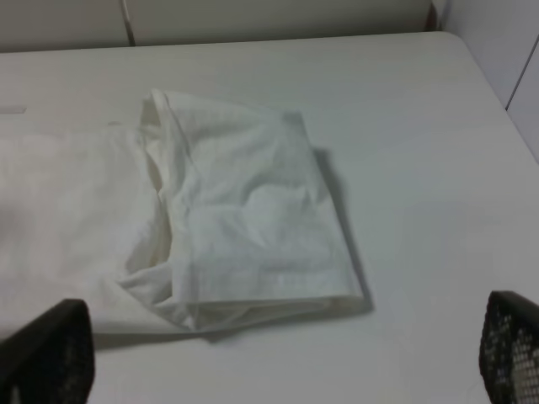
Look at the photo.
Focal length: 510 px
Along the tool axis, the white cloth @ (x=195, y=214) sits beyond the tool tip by 30 cm.
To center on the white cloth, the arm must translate left.
